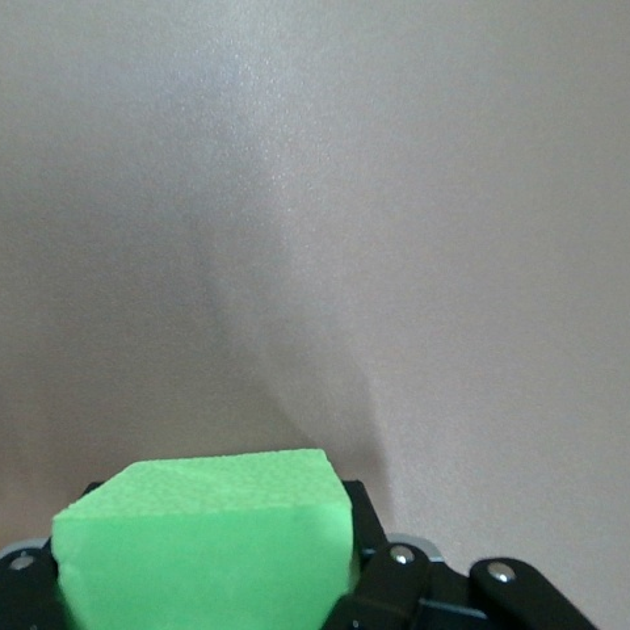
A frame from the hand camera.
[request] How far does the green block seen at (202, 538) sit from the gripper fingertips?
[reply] The green block seen at (202, 538) is located 66 millimetres from the end effector's fingertips.
